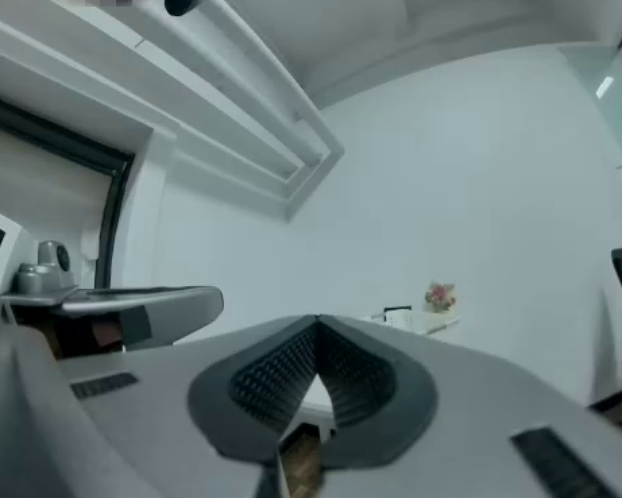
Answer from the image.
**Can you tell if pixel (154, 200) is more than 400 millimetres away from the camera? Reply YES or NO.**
YES

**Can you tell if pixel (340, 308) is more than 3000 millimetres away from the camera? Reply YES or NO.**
NO

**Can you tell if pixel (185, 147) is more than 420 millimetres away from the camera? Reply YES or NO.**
YES

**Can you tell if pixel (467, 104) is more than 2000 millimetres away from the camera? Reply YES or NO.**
NO

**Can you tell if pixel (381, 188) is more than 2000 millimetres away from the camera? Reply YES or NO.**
NO

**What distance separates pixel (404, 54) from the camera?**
1118 millimetres

